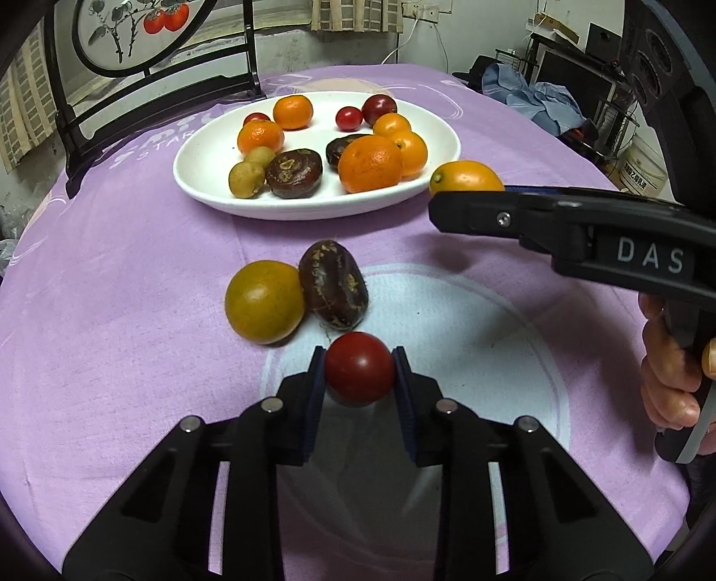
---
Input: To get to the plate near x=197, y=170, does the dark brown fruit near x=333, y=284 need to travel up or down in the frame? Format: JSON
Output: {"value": "up"}
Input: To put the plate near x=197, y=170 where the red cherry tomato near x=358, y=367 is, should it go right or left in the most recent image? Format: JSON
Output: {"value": "right"}
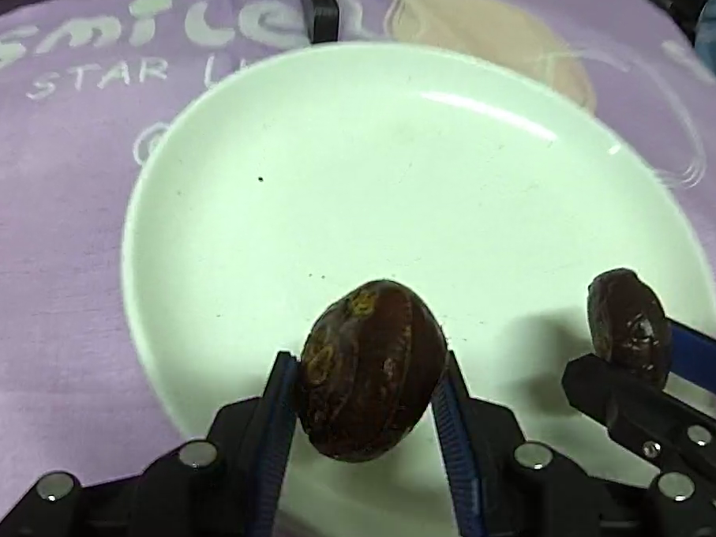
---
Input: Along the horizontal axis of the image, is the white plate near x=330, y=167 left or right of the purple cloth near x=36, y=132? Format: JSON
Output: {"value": "right"}
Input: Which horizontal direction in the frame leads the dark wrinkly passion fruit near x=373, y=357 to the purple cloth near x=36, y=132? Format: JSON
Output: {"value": "left"}
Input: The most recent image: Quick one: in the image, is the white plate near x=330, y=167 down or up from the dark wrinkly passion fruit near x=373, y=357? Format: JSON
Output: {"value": "up"}
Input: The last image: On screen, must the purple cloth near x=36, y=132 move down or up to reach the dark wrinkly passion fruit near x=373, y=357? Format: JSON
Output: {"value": "down"}
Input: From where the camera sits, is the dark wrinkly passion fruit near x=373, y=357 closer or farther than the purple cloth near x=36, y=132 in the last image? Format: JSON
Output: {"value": "closer"}
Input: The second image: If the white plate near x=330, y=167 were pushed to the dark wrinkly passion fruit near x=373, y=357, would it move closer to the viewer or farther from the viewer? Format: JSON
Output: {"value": "closer"}
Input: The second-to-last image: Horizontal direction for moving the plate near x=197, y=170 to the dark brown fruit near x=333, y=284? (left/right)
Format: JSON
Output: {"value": "right"}
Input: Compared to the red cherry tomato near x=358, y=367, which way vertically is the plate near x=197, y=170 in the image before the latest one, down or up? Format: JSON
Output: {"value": "up"}
